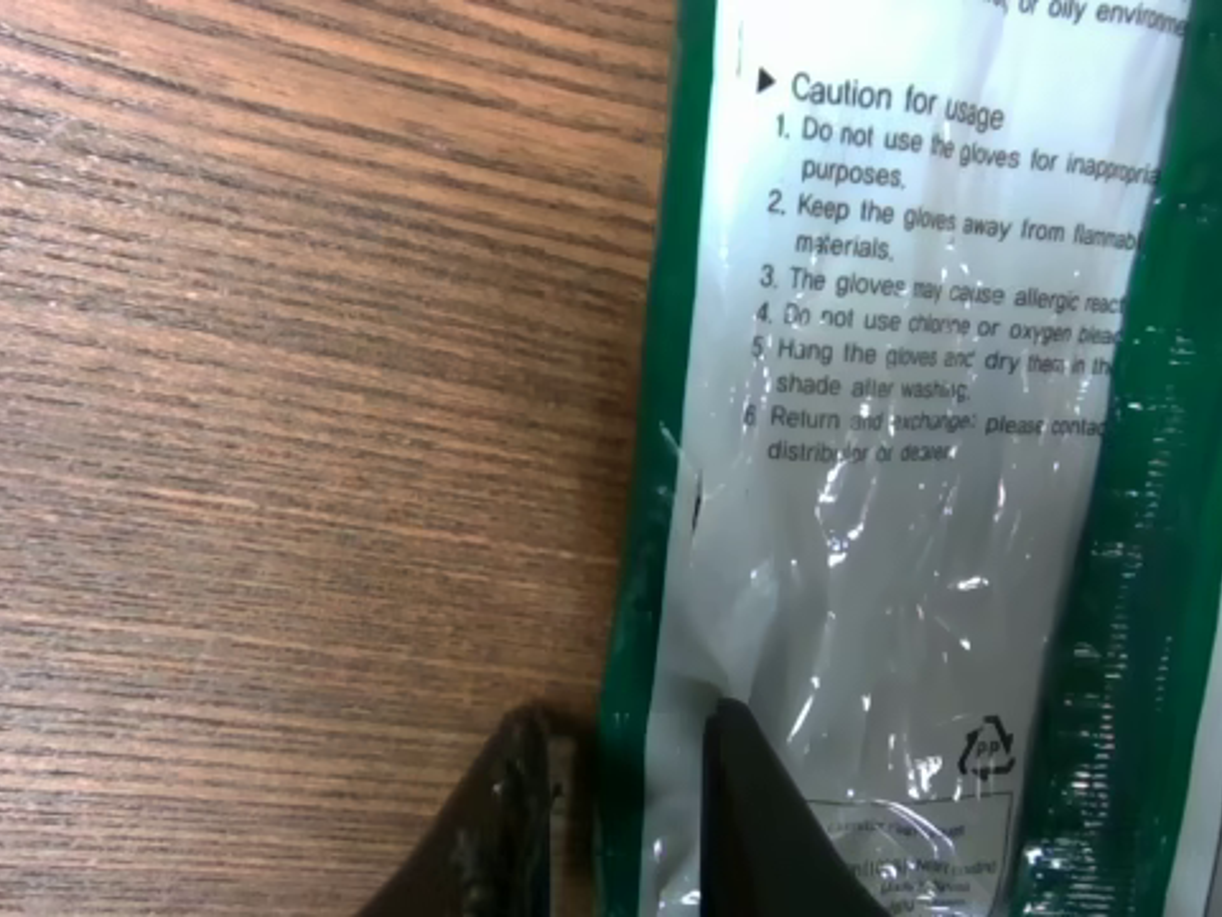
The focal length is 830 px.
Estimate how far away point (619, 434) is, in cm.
9.5
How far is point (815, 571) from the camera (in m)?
0.10
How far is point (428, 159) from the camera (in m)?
0.09
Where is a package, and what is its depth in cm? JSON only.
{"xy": [912, 156], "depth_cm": 8.8}
